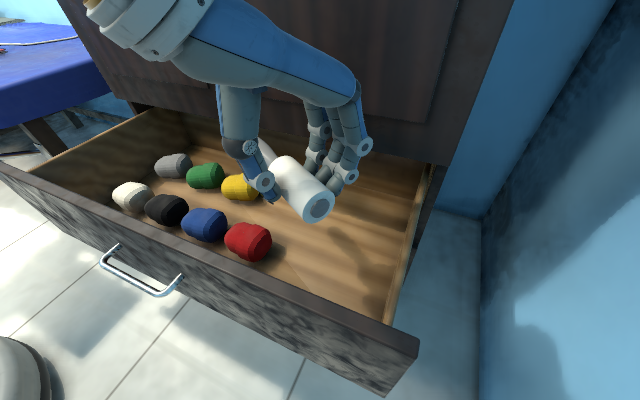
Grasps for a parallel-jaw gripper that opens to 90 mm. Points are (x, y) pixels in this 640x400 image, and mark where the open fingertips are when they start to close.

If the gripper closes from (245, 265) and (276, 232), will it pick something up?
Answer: Yes

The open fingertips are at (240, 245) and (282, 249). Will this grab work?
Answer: No

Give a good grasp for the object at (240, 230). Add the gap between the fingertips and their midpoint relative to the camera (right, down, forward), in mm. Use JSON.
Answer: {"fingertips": [[244, 264], [274, 231]], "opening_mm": 88, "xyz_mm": [-117, 93, 499]}

